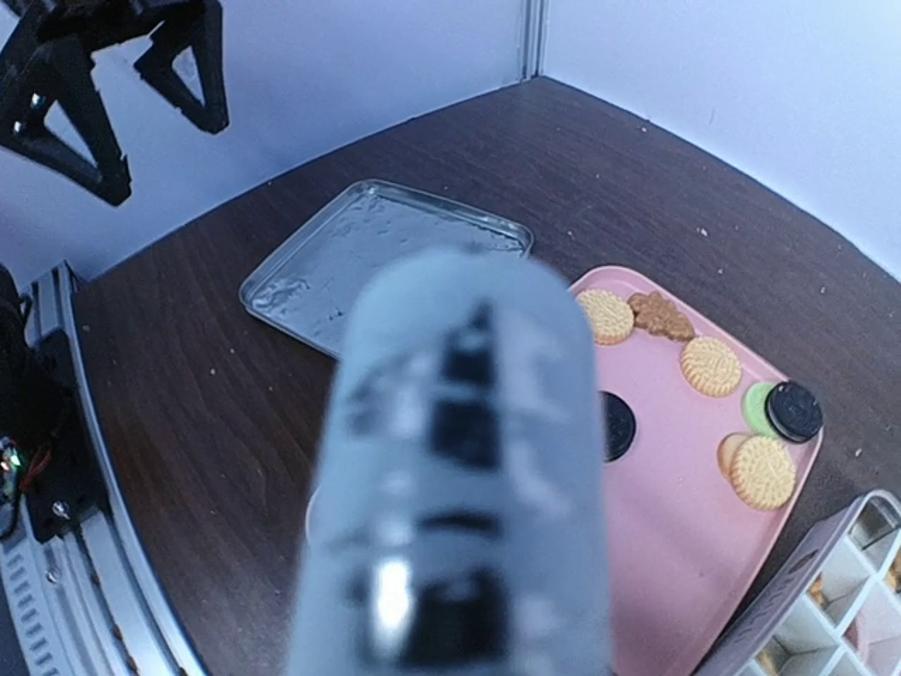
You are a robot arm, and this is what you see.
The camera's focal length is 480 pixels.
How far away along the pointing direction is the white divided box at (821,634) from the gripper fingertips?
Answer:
Approx. 2.3cm.
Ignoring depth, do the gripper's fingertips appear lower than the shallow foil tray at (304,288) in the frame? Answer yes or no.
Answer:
Yes.
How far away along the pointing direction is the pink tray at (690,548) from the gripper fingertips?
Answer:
Approx. 10.4cm.
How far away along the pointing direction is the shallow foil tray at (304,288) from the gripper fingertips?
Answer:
Approx. 28.6cm.
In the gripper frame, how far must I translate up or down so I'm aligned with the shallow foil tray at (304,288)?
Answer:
It's 2.5cm down.
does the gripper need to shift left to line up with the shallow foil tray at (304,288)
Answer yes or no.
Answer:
Yes.
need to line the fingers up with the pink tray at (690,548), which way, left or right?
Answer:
Right, that's it.
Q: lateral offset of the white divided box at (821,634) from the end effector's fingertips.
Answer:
18.3cm right.
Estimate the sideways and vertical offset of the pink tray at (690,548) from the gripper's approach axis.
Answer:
Move the gripper 13.3cm right and 12.1cm down.
